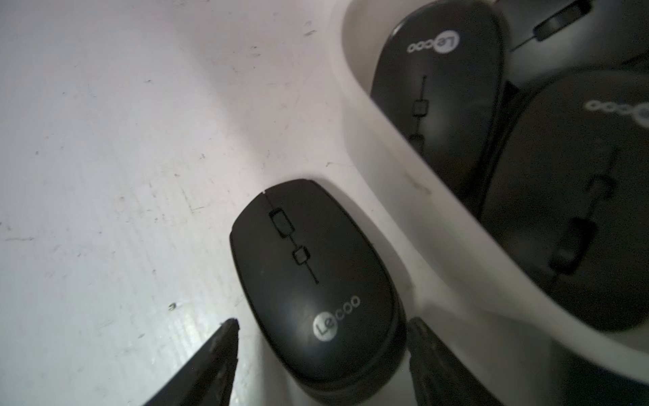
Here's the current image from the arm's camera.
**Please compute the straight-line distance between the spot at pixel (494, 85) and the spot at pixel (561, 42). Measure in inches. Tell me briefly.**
Roughly 1.7 inches.

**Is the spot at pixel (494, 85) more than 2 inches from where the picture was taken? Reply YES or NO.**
YES

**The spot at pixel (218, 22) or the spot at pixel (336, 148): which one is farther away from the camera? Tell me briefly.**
The spot at pixel (218, 22) is the more distant one.

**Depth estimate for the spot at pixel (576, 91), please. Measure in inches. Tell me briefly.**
It's about 3.2 inches away.

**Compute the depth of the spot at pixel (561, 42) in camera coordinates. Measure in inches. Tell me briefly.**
3.9 inches from the camera.

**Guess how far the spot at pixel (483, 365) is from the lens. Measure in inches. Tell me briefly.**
Somewhere near 4.2 inches.

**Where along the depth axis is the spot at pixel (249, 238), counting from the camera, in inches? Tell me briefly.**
I'd estimate 4.2 inches.

